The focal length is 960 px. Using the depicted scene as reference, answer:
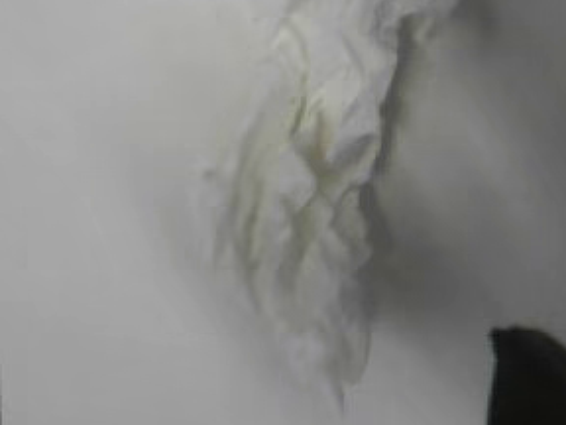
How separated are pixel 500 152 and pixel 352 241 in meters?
0.036

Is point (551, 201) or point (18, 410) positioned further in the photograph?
point (18, 410)

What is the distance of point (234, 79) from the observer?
20.7 cm

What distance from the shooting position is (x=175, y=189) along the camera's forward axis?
21.4 cm

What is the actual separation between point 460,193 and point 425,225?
0.010 meters

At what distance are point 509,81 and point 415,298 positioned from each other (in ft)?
0.166

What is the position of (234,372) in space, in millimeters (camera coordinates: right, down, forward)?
(-11, 36, 223)

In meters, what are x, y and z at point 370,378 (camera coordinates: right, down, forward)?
(0.019, 0.037, 0.220)

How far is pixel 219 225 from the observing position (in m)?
0.214

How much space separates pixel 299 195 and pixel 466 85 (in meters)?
0.042

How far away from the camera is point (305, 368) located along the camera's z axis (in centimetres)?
21.7

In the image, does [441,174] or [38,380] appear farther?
[38,380]

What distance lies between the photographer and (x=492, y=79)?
202mm

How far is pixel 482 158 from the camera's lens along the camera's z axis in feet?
0.676

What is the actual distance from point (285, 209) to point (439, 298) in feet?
0.130

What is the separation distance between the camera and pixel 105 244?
0.718ft

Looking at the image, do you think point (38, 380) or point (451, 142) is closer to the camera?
point (451, 142)

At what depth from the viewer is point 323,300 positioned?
20.6cm

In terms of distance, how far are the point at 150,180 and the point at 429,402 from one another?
3.10 inches

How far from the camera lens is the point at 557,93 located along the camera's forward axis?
201 mm

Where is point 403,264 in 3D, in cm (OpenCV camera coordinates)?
(2.6, 1.1, 21.3)
